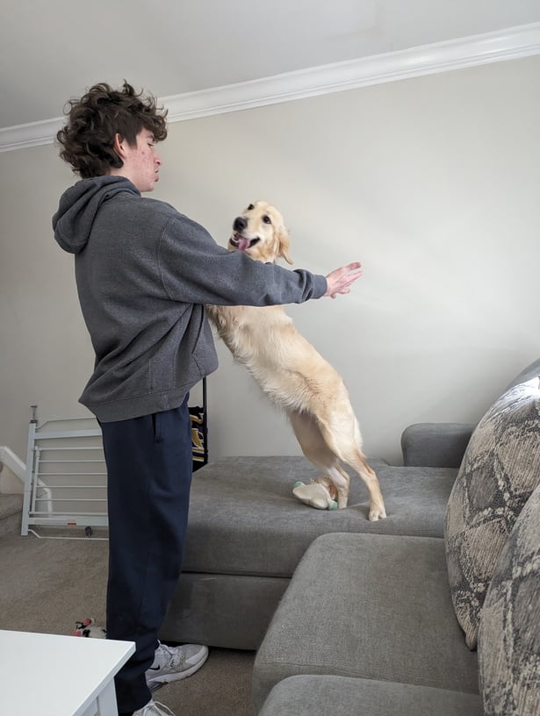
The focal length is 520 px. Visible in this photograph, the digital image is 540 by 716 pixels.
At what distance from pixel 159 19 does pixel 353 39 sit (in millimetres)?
901

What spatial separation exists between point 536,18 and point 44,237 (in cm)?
291

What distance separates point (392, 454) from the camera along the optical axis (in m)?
2.80

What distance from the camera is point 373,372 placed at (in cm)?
279

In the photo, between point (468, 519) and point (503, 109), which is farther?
point (503, 109)

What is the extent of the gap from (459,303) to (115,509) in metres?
1.98

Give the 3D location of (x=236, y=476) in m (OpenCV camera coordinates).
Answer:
(-0.15, 0.52, 2.27)

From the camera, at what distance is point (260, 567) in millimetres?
1685

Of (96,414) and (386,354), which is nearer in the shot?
(96,414)

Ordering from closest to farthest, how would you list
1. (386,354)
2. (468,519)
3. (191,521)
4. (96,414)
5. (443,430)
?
(468,519) < (96,414) < (191,521) < (443,430) < (386,354)

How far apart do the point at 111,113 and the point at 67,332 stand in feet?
7.08

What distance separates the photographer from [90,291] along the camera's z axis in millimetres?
1351

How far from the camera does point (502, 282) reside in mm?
2582

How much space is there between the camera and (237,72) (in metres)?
2.72

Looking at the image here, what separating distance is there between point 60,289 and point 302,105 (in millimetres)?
1823

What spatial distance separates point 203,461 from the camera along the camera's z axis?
2.86 m

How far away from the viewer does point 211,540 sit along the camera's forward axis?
5.70 feet

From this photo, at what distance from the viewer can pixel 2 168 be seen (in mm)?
3344

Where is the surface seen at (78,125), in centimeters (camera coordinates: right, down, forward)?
(-51, -62, 139)

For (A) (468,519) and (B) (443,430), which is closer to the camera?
(A) (468,519)

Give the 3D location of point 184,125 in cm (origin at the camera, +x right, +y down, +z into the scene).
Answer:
(-49, -134, 301)

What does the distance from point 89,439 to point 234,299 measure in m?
2.30

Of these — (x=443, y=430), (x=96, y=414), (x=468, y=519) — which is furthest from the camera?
(x=443, y=430)
